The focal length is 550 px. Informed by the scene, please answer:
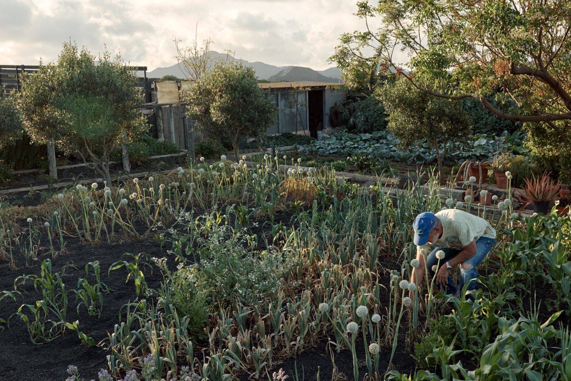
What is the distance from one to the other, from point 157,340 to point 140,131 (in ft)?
28.7

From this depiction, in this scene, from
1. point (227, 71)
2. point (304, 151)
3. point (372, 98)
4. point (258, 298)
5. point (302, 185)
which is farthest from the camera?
point (372, 98)

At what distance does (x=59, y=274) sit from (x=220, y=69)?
915cm

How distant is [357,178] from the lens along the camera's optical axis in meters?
10.2

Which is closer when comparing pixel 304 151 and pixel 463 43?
pixel 463 43

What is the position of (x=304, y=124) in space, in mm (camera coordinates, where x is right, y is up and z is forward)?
(806, 2716, 22319)

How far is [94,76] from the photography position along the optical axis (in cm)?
1077

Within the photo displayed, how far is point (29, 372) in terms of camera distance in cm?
363

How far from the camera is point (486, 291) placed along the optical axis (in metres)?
4.32

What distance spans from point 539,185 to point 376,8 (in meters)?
4.86

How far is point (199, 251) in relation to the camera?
4814 millimetres

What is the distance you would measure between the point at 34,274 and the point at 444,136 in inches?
328

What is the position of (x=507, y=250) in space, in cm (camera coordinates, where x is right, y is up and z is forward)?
(183, -49, 442)

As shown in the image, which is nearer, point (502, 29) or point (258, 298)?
point (258, 298)

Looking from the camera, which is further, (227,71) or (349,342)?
(227,71)

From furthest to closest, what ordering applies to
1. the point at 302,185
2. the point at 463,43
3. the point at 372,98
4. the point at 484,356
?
the point at 372,98 → the point at 463,43 → the point at 302,185 → the point at 484,356

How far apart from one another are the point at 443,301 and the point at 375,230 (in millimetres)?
1584

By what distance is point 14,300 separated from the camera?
4748 mm

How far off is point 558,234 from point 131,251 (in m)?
4.18

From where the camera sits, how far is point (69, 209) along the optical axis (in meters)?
6.97

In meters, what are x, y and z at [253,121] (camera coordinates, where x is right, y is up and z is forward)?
(-0.77, 1.69, 13.51)

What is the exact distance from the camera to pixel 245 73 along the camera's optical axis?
539 inches

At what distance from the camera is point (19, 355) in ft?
12.7
